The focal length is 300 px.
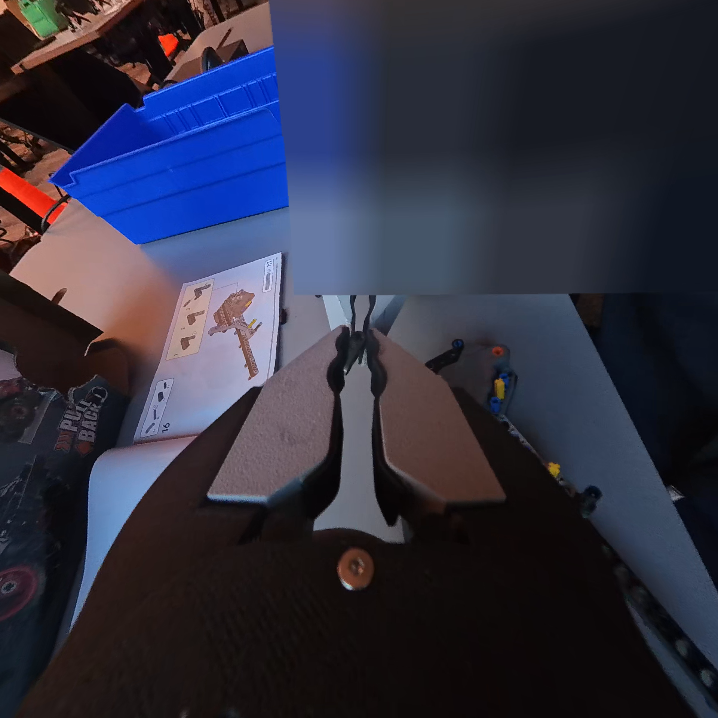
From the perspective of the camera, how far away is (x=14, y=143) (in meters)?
3.896

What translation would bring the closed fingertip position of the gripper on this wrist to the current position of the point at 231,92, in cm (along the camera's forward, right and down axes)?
(27.7, -18.1, -36.5)

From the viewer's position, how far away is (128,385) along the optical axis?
0.295m

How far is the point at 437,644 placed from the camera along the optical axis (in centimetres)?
4.2

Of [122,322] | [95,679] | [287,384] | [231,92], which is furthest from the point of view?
[231,92]

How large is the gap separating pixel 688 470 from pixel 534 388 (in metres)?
0.095

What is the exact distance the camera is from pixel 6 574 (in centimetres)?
17.8

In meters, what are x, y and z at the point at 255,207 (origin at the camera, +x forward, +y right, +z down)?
(0.377, -0.130, -0.190)

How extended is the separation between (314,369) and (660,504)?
0.610 feet

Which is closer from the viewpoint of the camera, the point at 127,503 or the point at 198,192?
the point at 127,503

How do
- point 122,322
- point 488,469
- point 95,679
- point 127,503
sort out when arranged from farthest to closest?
1. point 122,322
2. point 127,503
3. point 488,469
4. point 95,679

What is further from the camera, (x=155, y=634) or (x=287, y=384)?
(x=287, y=384)

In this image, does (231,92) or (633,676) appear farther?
(231,92)

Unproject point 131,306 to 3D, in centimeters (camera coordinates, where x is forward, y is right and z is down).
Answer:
(36.1, -27.2, -6.3)

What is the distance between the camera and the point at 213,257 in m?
0.366

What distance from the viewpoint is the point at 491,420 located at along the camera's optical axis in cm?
8.3

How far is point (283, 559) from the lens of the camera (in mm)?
51

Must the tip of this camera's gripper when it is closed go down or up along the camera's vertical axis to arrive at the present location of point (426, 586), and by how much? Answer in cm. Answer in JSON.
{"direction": "down", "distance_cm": 5.1}

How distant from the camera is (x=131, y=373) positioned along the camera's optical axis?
0.990 ft

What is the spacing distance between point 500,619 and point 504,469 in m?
0.032

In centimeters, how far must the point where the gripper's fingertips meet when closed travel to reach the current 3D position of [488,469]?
9.7

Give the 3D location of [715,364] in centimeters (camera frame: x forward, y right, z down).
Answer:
(16.6, 19.6, 0.3)

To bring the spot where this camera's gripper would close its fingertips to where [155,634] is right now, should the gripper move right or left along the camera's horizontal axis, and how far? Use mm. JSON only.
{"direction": "left", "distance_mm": 29}

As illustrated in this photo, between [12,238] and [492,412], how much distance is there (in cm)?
390.1

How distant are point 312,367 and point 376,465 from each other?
0.042 meters

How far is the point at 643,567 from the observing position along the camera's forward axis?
0.141 meters

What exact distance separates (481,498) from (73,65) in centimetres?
114.5
